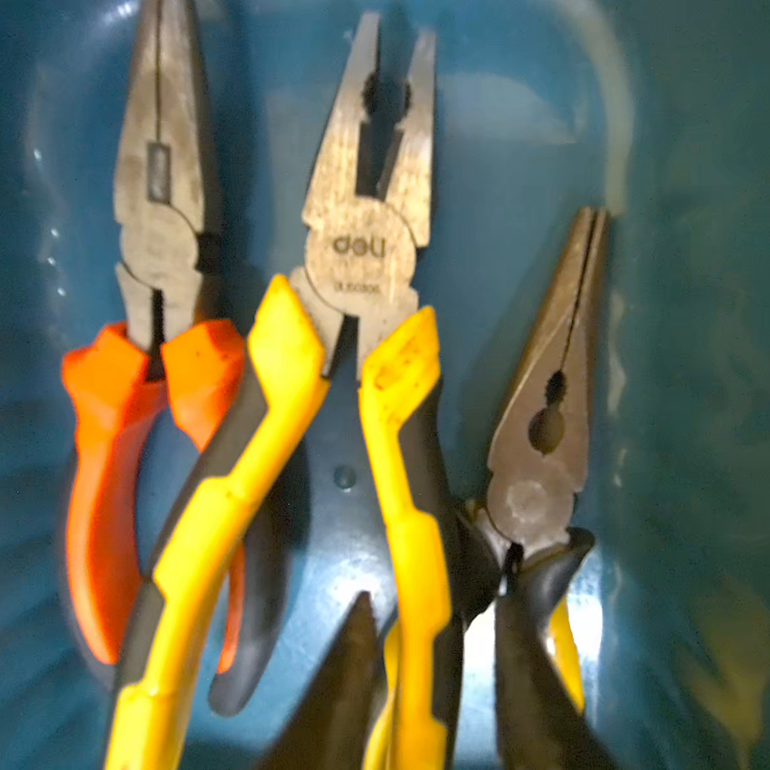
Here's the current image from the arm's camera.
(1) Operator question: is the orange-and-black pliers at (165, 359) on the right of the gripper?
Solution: No.
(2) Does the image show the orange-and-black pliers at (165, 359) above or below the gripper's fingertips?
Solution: In the image, the orange-and-black pliers at (165, 359) is above the gripper's fingertips.
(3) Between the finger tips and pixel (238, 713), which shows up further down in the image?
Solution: In the image, pixel (238, 713) appears further down.
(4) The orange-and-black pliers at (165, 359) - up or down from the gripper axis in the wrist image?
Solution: It's up.
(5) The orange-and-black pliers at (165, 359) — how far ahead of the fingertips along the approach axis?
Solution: About 2.1 centimeters, forward only.
